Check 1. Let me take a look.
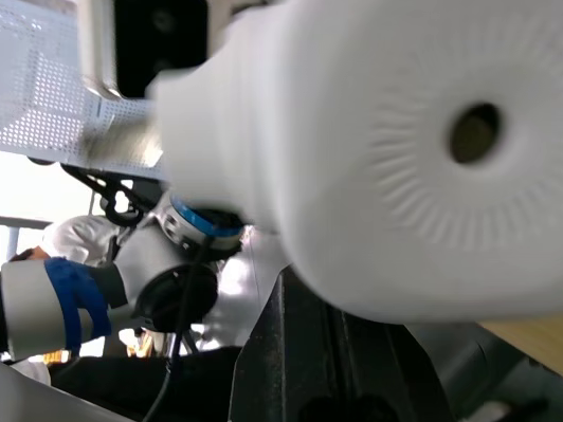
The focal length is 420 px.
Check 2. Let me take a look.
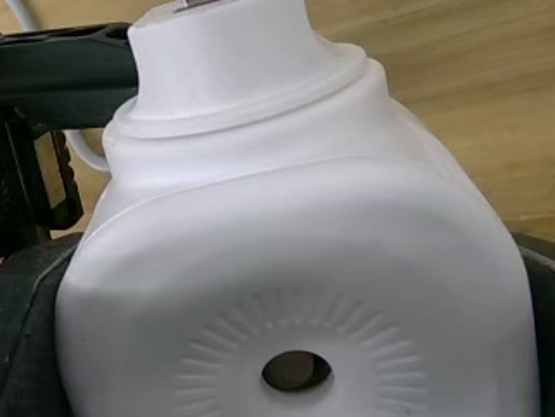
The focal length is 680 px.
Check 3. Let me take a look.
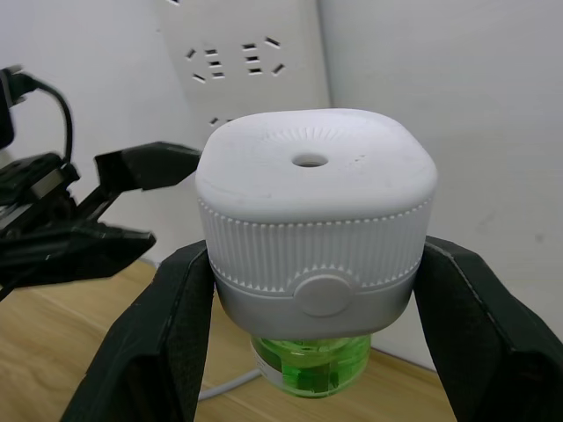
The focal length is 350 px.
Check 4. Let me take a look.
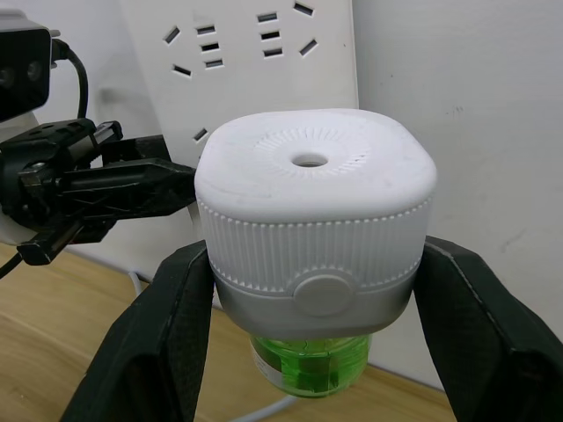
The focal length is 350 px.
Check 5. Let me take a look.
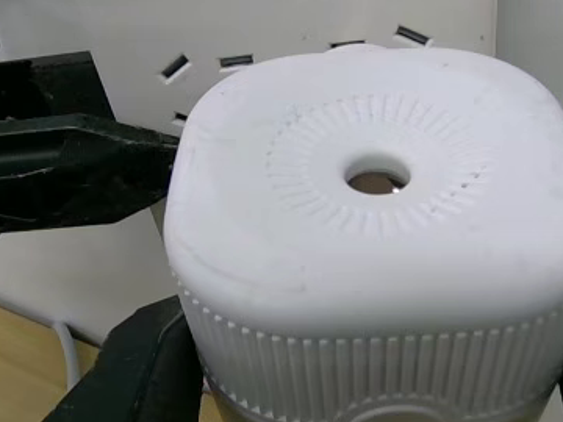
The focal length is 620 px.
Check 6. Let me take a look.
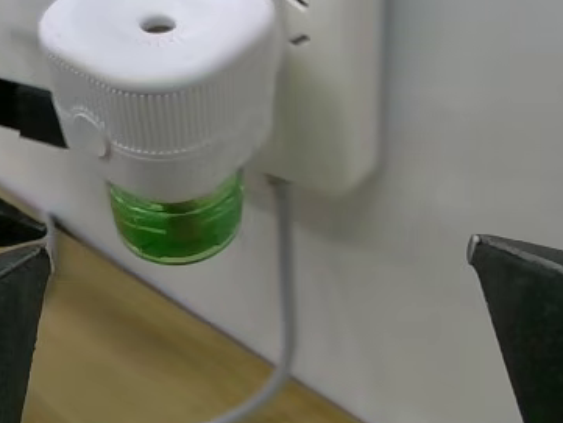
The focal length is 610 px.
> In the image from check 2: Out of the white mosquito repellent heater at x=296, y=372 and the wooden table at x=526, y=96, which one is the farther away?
the wooden table
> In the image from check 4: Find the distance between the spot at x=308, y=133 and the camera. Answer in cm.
9.6 centimeters
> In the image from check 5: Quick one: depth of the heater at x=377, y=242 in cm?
6.9 centimeters
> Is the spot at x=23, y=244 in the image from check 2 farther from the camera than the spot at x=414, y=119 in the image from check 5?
yes
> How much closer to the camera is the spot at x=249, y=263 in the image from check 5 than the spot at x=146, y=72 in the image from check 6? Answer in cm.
7.2 centimeters
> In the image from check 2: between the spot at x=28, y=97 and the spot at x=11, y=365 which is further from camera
the spot at x=28, y=97
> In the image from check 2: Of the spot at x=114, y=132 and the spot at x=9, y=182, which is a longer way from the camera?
the spot at x=9, y=182
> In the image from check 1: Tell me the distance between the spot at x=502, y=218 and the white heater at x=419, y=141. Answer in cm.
1.7 centimeters
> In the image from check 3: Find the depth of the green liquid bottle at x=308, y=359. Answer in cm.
9.2 centimeters
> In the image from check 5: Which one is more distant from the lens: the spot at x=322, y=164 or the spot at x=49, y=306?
the spot at x=49, y=306
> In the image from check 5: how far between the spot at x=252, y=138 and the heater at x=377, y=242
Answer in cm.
2.7 centimeters
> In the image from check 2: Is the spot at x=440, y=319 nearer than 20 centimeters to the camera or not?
yes
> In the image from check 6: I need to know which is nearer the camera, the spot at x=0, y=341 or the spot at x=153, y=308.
the spot at x=0, y=341
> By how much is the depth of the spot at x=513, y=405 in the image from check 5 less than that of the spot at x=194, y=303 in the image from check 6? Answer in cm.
34.6 centimeters
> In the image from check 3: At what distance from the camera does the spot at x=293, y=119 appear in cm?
10.2 centimeters
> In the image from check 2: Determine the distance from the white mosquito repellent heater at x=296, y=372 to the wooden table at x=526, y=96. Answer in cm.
28.4 centimeters
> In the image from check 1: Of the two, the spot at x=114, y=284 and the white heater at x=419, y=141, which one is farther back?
the spot at x=114, y=284
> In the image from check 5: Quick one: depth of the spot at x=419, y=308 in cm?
6.6 centimeters
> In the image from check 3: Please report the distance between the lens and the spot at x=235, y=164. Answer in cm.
7.9 centimeters
